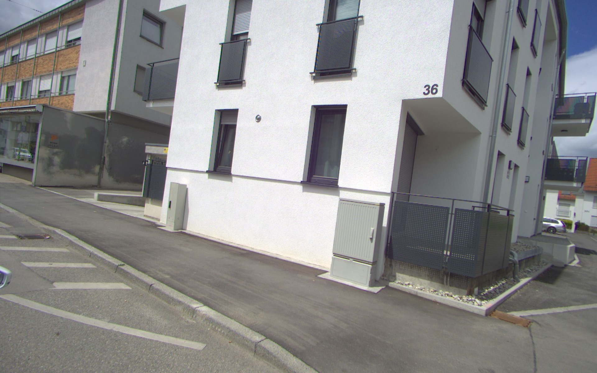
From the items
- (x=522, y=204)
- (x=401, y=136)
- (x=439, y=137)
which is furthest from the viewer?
(x=522, y=204)

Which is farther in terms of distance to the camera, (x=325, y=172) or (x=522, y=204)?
(x=522, y=204)

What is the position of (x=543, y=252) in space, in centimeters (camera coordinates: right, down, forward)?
(845, 191, 1063)

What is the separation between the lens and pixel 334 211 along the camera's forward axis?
19.9 ft

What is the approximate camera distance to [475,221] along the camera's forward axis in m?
4.82

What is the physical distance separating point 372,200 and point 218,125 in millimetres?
4590

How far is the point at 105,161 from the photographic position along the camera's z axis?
15.3 metres

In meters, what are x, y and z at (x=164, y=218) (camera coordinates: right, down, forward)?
(-3.89, 0.65, 8.80)

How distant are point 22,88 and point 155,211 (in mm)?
22101

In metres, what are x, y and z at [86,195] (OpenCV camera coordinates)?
(-8.99, 0.01, 12.92)

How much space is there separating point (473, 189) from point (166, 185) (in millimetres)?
8005

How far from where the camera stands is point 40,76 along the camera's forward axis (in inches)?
814

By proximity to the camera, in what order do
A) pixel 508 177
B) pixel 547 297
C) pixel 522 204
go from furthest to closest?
pixel 522 204 → pixel 508 177 → pixel 547 297

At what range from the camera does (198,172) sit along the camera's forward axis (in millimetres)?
8172

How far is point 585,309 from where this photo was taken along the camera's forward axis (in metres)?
5.68

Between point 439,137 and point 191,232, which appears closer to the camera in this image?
point 439,137

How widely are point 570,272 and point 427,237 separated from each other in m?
7.54

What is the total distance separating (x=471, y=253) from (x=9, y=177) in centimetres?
2018

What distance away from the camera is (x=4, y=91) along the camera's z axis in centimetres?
2435

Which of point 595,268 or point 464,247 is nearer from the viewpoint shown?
point 464,247

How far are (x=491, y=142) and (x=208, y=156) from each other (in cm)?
709

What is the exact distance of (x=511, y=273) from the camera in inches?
285

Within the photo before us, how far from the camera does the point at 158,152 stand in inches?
505
